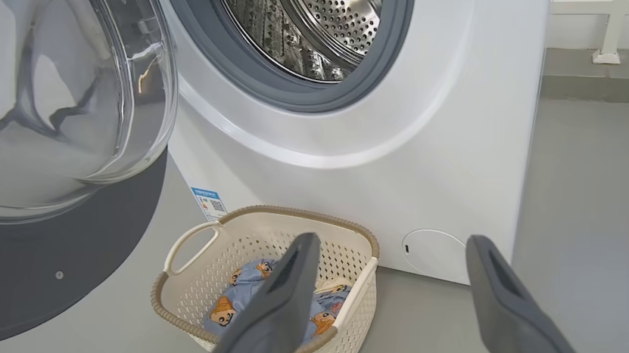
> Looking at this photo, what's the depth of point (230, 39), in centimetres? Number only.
54.2
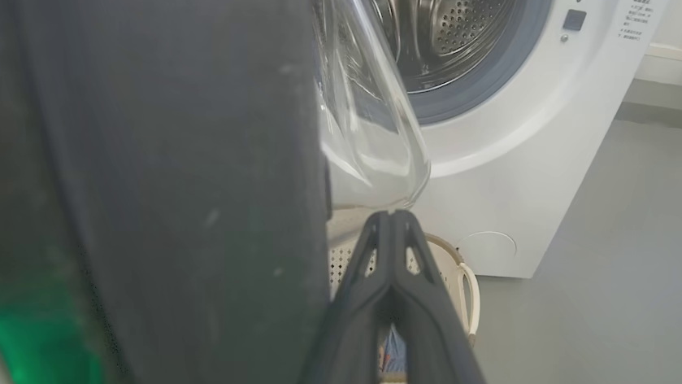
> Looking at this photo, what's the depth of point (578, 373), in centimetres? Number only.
57.6
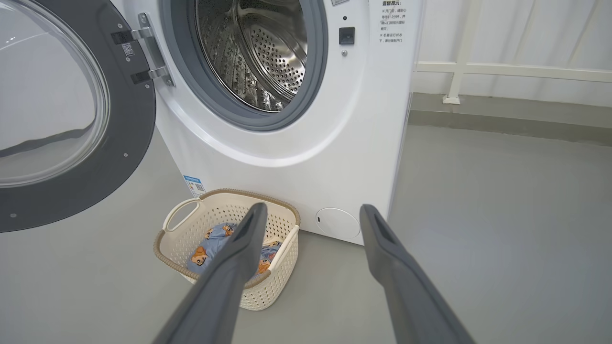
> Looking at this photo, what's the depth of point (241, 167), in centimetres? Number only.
56.2
